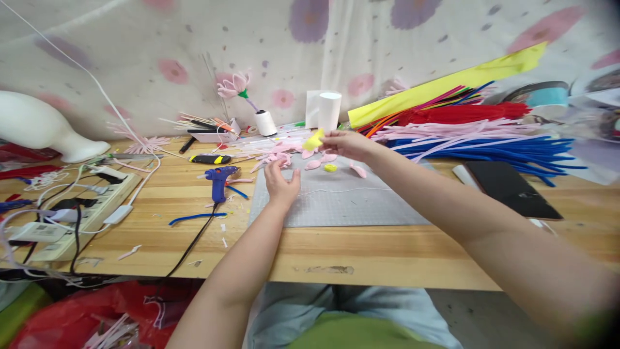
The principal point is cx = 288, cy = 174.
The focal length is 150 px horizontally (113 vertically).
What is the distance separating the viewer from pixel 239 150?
1.699ft

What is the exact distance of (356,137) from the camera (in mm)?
285

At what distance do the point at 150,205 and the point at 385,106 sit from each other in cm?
76.7

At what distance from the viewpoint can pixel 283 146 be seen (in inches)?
18.30

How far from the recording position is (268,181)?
0.32 metres

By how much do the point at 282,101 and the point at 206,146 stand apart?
34.6 centimetres

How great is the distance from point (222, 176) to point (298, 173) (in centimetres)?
18.7

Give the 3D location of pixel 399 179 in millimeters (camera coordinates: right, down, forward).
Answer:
(188, 12, 260)

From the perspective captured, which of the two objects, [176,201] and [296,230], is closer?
[296,230]

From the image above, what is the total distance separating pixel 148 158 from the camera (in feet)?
1.84

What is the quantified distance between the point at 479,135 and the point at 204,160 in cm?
74.7

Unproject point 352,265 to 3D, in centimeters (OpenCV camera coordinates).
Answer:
(11.0, 20.4, 25.9)

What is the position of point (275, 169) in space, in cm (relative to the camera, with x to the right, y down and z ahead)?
(-2.4, -1.2, 31.6)

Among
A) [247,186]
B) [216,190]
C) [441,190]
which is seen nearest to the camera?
[441,190]

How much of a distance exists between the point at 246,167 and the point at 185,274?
1.097 ft

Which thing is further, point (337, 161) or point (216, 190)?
point (337, 161)

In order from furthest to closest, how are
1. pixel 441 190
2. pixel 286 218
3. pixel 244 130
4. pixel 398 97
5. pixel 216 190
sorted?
pixel 244 130
pixel 398 97
pixel 216 190
pixel 286 218
pixel 441 190

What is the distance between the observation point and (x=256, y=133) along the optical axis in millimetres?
571

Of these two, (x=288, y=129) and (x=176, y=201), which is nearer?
(x=176, y=201)

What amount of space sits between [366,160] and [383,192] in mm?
125

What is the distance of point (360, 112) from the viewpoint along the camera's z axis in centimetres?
48.6

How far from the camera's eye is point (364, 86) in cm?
45.6

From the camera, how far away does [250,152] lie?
50.2cm
